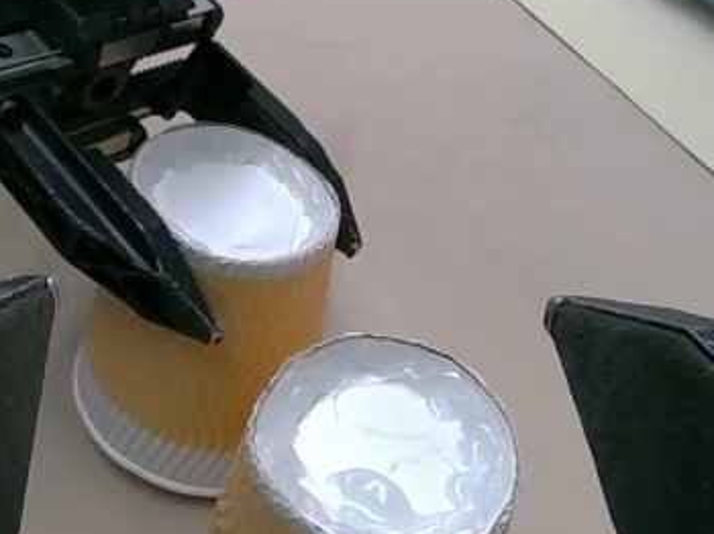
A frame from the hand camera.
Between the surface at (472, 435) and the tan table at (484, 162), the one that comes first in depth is the surface at (472, 435).
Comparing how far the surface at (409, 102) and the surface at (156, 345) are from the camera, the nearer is the surface at (156, 345).
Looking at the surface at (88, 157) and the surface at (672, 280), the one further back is the surface at (672, 280).
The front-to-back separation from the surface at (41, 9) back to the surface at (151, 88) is 0.039m.
